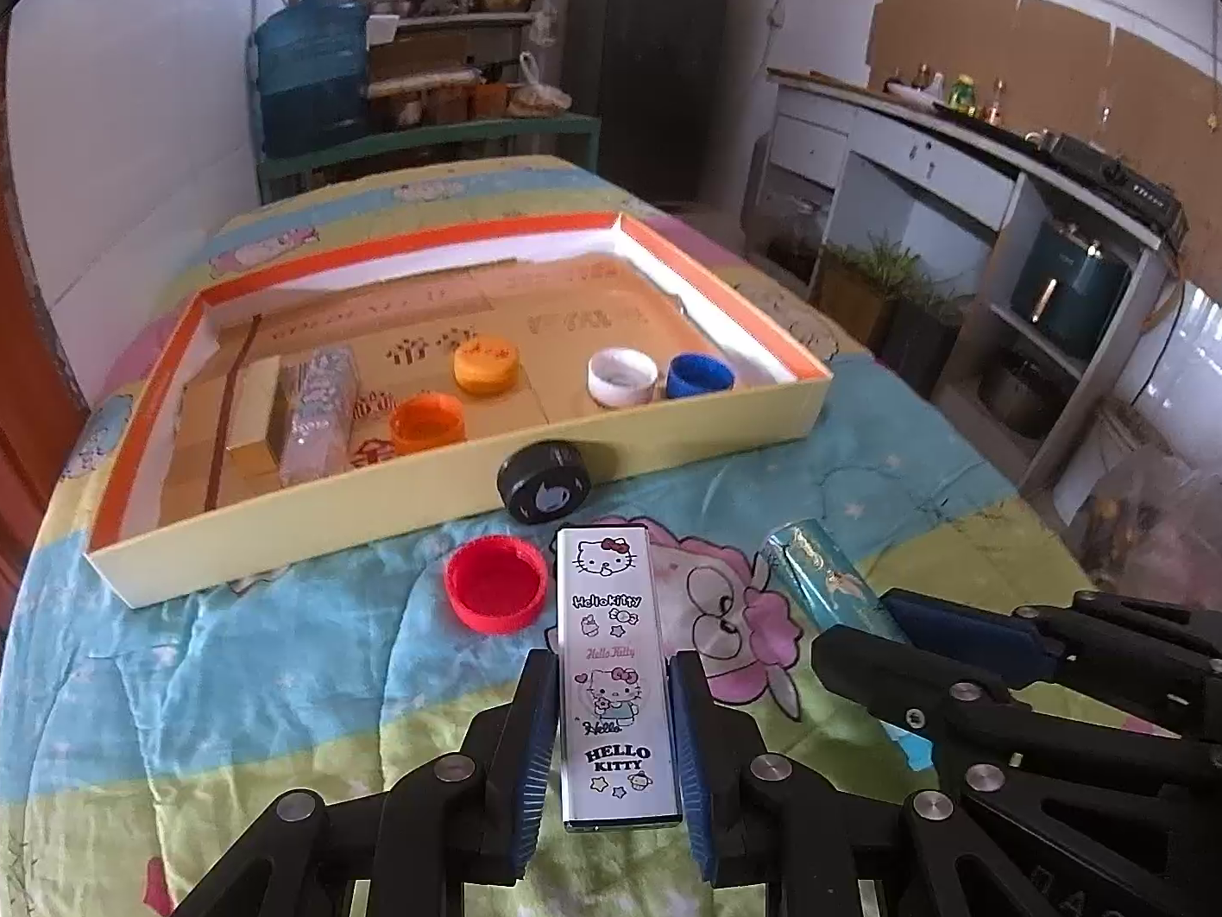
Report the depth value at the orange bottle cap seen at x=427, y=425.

202 mm.

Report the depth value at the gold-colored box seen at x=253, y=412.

179 mm.

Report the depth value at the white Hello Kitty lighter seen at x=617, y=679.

117 mm.

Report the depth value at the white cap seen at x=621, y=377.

231 mm.

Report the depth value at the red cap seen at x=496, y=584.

152 mm.

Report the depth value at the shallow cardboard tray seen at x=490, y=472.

168 mm.

